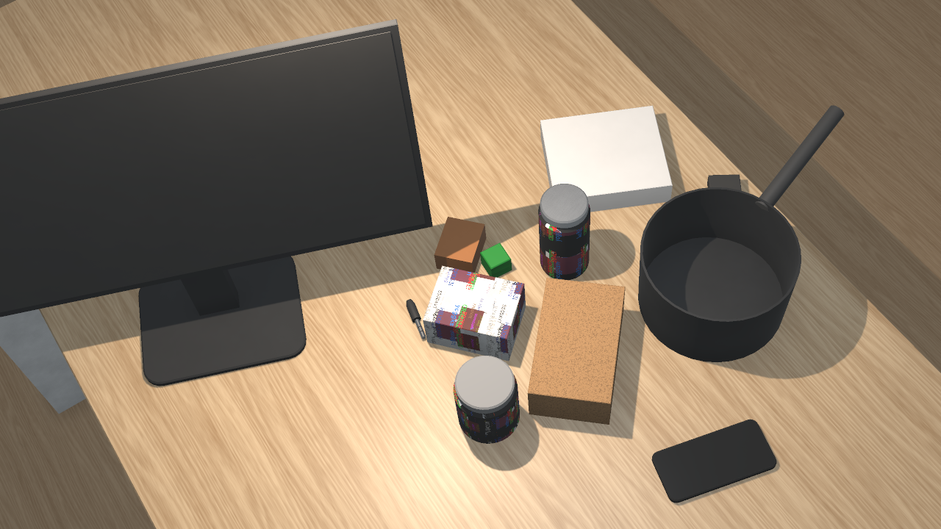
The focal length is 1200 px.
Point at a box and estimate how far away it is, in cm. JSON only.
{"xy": [475, 313], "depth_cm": 154.9}
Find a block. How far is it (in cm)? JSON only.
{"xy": [460, 245], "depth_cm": 163.8}
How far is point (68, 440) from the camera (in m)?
2.58
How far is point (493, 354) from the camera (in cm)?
157.5
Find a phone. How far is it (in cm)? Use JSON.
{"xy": [713, 461], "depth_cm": 147.9}
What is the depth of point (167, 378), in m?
1.59
